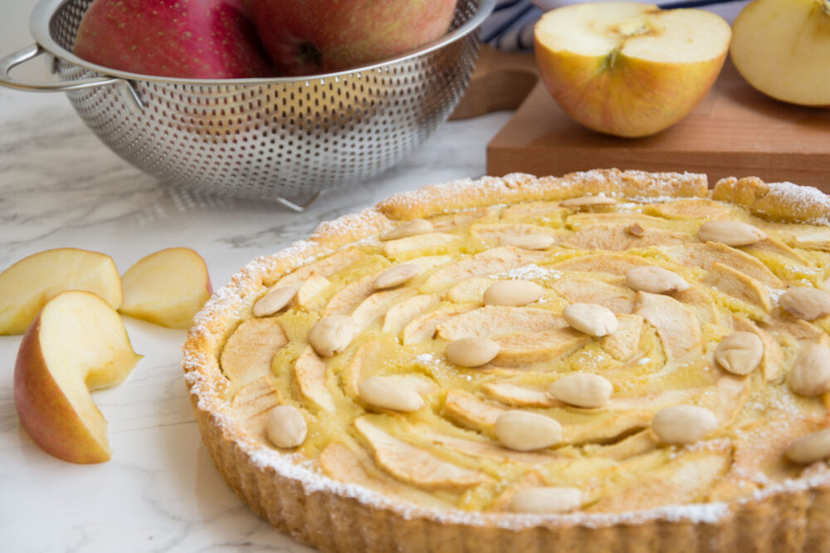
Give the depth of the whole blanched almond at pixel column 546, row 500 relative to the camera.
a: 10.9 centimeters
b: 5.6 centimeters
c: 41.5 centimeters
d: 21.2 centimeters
c
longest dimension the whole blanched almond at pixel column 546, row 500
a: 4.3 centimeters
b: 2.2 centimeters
b
